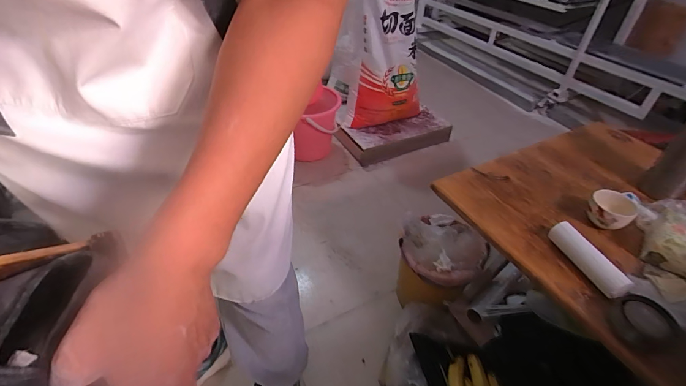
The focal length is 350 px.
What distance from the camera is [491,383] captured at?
834 mm

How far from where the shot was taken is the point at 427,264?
92.1 centimetres

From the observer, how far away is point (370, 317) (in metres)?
1.04

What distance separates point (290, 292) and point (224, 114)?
41.6 centimetres

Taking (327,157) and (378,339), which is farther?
(327,157)

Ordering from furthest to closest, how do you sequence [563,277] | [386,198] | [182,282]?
[386,198], [563,277], [182,282]

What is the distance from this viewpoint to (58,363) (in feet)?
0.70

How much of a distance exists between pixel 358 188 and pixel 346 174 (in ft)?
0.36

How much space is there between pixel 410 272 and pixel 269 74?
901mm

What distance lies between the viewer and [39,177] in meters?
0.40

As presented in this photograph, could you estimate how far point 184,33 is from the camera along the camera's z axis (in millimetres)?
343

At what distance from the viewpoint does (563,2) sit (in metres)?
1.66

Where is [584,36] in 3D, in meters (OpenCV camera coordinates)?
(1.075, -0.698, 1.547)

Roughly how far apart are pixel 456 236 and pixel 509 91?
1.73 m

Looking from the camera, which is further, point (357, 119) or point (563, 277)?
point (357, 119)

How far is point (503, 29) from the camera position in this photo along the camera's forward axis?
2240 millimetres

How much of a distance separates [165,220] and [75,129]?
22.3 centimetres

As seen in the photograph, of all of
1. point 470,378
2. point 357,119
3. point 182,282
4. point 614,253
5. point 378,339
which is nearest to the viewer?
point 182,282

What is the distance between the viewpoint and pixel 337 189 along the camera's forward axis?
1.54 meters

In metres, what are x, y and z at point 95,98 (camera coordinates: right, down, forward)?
(-0.234, -0.089, 0.328)

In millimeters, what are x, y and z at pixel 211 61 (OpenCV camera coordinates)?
(-134, -133, 352)

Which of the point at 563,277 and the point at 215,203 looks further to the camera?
the point at 563,277

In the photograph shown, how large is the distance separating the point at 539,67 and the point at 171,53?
224.0 centimetres
